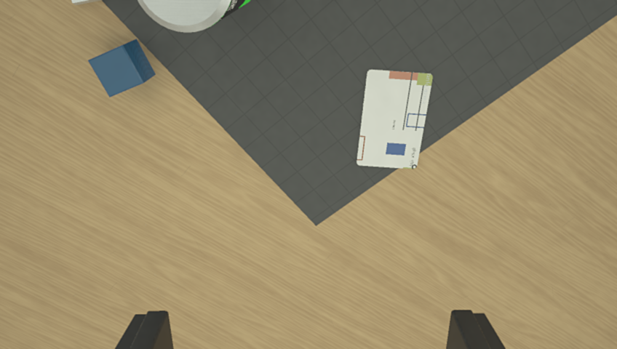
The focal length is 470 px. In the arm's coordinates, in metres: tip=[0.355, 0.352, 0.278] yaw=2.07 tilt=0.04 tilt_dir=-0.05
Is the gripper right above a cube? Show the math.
Cube: at (122, 67)
Where the gripper would land: (316, 90)
Offset right in the image ≈ -0.149 m
Offset up in the image ≈ 0.026 m
Image right, in the arm's axes = (cos(yaw), sin(yaw)) = (cos(2.07), sin(2.07)) = (-0.479, 0.878)
Image up, in the arm's axes = (-sin(yaw), cos(yaw)) = (-0.878, -0.479)
Move = offset right * image right + offset up * image up = -0.149 * (-0.479, 0.878) + 0.026 * (-0.878, -0.479) = (0.049, -0.143) m
New position = tip + move = (0.355, 0.352) + (0.049, -0.143) = (0.404, 0.209) m
Distance to move = sqrt(0.049^2 + (-0.143)^2) = 0.151 m
Lined up (within 0.02 m)? 0.151 >= 0.02, so no
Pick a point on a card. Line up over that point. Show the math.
Card: at (393, 118)
Where the gripper would land: (316, 90)
Offset right in the image ≈ 0.065 m
Offset up in the image ≈ -0.024 m
Image right, in the arm's axes = (cos(yaw), sin(yaw)) = (cos(2.07), sin(2.07)) = (-0.479, 0.878)
Image up, in the arm's axes = (-sin(yaw), cos(yaw)) = (-0.878, -0.479)
Move = offset right * image right + offset up * image up = 0.065 * (-0.479, 0.878) + (-0.024) * (-0.878, -0.479) = (-0.010, 0.069) m
New position = tip + move = (0.355, 0.352) + (-0.010, 0.069) = (0.345, 0.421) m
Distance to move = sqrt((-0.010)^2 + 0.069^2) = 0.070 m
Lined up before moving (within 0.02 m)? 0.070 >= 0.02, so no
